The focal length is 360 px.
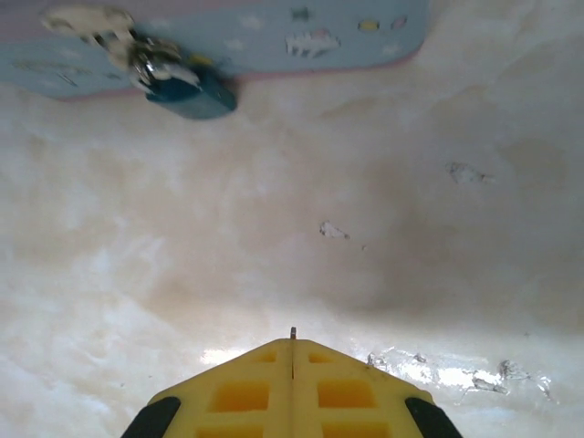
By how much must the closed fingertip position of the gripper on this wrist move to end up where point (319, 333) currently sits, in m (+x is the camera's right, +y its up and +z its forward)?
(0.010, -0.009, 0.050)

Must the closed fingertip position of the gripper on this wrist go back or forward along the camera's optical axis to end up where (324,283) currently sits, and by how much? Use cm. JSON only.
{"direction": "forward", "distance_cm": 4.8}

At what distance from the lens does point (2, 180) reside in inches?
7.06

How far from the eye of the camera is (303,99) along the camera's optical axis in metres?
0.139

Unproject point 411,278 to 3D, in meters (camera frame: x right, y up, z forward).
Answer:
(0.045, -0.021, 0.133)

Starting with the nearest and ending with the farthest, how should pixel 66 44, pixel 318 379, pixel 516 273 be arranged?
pixel 318 379 < pixel 66 44 < pixel 516 273

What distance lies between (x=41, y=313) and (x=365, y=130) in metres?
0.178

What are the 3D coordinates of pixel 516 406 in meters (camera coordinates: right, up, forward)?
(0.080, -0.066, 0.127)

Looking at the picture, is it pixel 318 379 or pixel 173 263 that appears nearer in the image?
pixel 318 379

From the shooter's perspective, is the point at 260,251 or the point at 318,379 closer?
the point at 318,379

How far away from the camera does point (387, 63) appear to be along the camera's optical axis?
13.1 centimetres

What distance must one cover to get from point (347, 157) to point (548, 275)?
81 mm

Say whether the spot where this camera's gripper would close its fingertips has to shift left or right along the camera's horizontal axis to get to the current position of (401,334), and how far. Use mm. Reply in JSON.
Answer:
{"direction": "right", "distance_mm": 41}

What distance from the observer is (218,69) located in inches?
5.05

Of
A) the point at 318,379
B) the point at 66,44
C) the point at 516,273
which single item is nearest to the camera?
the point at 318,379

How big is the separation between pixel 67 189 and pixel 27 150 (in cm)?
3.1

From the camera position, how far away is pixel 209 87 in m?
0.125

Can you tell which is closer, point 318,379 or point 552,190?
point 318,379

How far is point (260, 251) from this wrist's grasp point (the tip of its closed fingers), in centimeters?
6.1

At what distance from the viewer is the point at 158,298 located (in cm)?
16.1

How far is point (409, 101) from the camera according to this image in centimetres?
13.0

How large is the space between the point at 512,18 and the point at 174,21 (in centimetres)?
11.0

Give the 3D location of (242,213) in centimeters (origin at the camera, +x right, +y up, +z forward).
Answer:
(-2.1, 0.4, 14.8)

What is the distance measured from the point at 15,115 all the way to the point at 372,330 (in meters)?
0.195

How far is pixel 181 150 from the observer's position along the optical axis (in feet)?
0.504

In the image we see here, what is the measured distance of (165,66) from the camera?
108 millimetres
